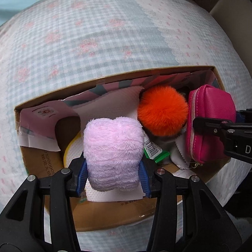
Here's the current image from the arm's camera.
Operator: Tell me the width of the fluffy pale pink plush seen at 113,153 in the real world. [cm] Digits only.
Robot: 4.9
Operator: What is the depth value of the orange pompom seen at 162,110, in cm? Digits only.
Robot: 14.0
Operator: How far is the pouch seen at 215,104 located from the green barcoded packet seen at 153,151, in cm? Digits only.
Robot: 11.1
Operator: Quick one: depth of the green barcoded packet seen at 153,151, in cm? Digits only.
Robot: 16.7
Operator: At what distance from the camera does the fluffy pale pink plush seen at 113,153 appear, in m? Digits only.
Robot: 0.087
